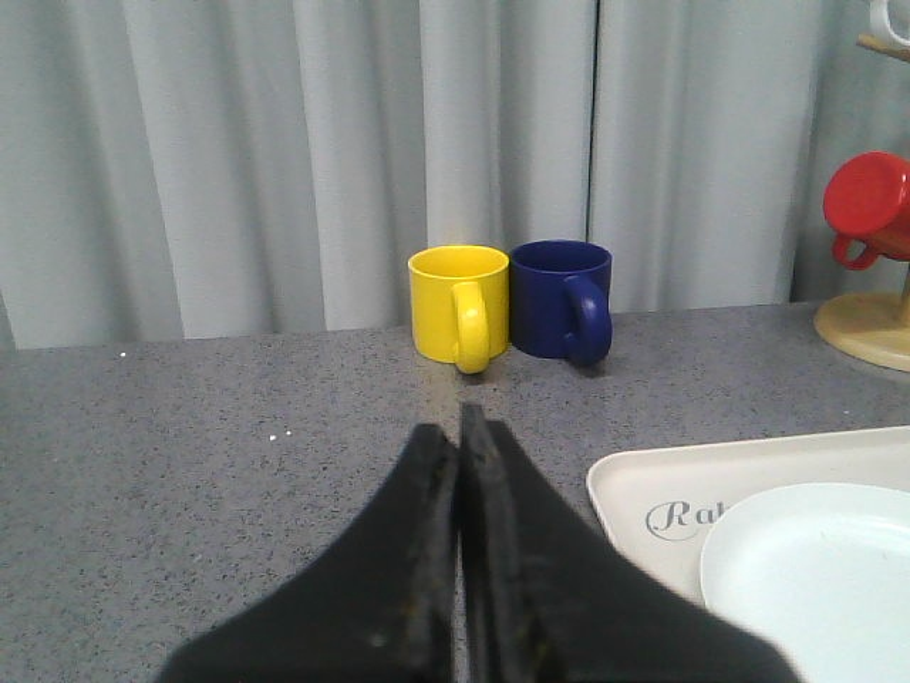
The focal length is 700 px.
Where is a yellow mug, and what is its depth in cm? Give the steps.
Position in the image: (459, 281)
Edge pixels: (411, 309), (506, 309)
Size in the image = 506 − 411 = 95 px
Physical size ≈ 8.3 cm
Depth = focal length × physical size ÷ size in the image = 700 × 8.3 ÷ 95 = 61.2 cm
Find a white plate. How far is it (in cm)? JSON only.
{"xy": [806, 561], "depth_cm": 37.5}
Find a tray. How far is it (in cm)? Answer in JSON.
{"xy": [659, 498], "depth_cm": 42.7}
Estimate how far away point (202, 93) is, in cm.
59.7
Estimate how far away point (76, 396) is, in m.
0.578
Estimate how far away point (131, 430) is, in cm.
52.6
